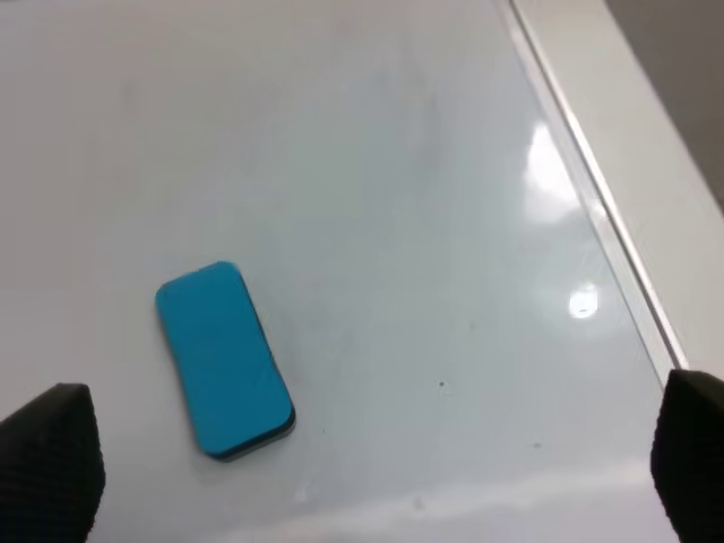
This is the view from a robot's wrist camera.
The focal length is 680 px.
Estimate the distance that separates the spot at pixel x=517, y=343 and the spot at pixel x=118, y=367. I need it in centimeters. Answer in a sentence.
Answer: The straight-line distance between the spot at pixel x=517, y=343 and the spot at pixel x=118, y=367 is 23 centimeters.
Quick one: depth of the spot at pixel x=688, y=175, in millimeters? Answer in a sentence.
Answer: Measured from the camera, the spot at pixel x=688, y=175 is 444 millimeters away.
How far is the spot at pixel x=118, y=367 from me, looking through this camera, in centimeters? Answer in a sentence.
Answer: The camera sees the spot at pixel x=118, y=367 at a depth of 40 centimeters.
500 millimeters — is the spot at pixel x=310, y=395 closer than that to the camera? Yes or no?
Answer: Yes.
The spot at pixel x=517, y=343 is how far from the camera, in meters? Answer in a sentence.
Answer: The spot at pixel x=517, y=343 lies at roughly 0.39 meters from the camera.
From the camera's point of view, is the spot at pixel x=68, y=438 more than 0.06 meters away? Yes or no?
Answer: Yes.
